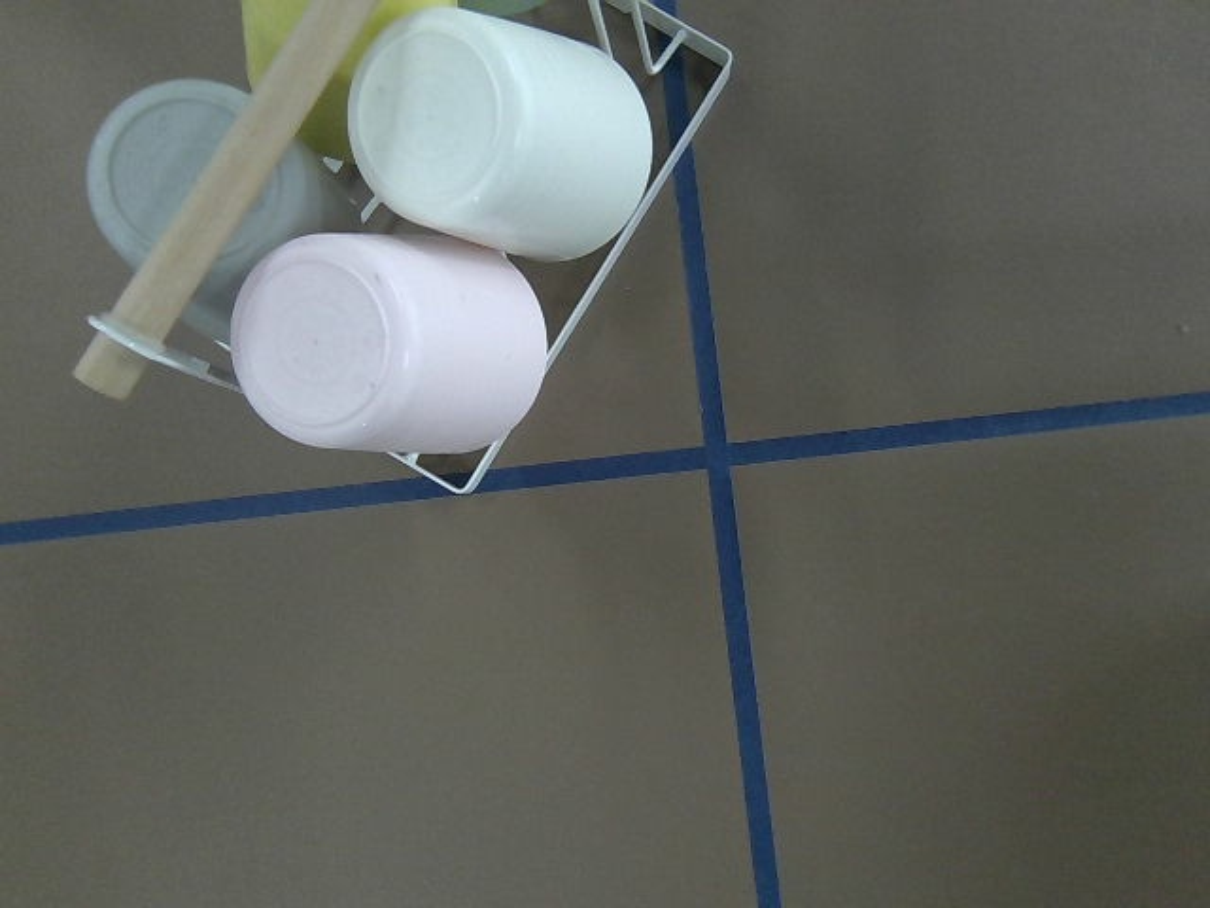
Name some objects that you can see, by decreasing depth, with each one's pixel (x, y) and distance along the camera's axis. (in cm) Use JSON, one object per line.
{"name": "gray cup", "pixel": [146, 157], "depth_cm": 23.8}
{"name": "white cup", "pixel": [428, 345], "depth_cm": 23.7}
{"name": "white cup", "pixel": [511, 137], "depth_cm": 23.6}

